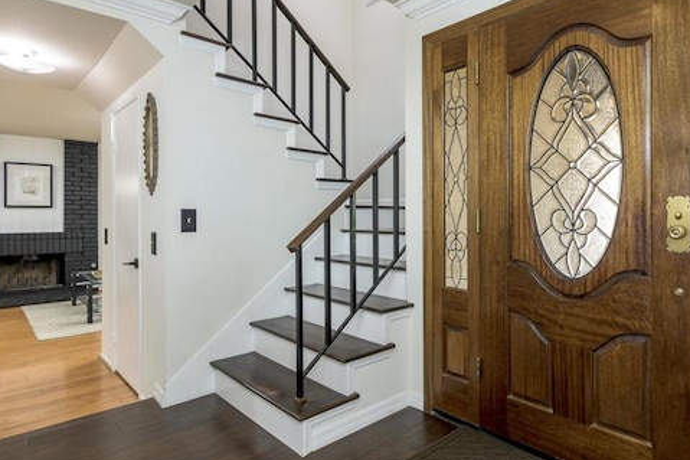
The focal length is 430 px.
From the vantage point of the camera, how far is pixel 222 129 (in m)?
2.80

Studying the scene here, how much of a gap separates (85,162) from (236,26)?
194 inches

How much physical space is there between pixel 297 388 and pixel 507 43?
77.7 inches

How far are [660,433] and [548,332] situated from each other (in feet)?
1.73

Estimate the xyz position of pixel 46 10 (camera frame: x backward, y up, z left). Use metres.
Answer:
(-2.35, 1.16, 1.56)

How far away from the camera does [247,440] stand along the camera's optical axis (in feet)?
7.39

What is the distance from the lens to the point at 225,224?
2.84 metres

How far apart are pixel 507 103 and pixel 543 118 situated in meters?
0.20

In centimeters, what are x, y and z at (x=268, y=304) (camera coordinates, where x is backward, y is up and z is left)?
(-307, -51, 52)

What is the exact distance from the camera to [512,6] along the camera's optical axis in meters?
1.98

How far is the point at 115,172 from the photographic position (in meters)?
3.47

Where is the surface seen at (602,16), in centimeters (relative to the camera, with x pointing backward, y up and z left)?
(-164, 87, -106)

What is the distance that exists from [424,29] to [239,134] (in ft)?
4.41

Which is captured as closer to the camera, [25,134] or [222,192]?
[222,192]

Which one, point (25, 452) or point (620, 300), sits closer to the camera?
point (620, 300)

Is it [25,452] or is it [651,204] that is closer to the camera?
[651,204]

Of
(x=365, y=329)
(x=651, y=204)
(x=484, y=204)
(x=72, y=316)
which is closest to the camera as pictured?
(x=651, y=204)

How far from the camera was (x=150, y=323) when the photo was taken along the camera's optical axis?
2873 mm

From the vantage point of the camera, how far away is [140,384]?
2.95 metres

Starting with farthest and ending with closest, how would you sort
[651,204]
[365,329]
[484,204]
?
[365,329] > [484,204] > [651,204]

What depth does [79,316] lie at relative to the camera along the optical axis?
18.1 feet

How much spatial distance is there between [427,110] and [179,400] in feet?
7.42

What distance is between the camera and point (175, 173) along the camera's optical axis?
2.63 m
